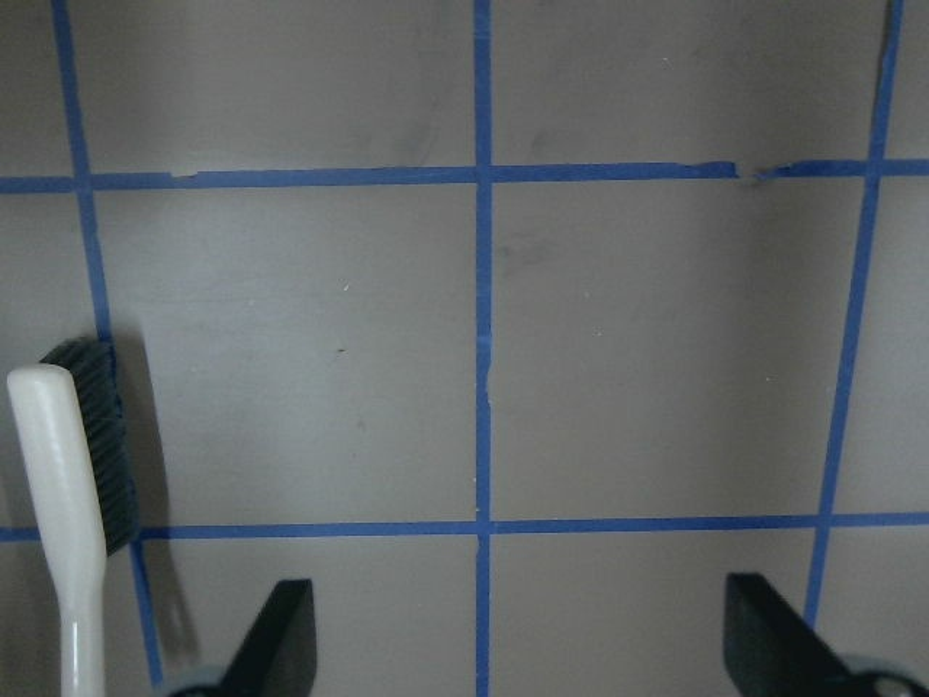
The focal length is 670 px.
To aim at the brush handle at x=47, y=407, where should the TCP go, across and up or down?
25.6 cm left and 0.1 cm up in the gripper's frame.

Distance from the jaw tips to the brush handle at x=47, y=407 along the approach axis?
About 22.5 cm.

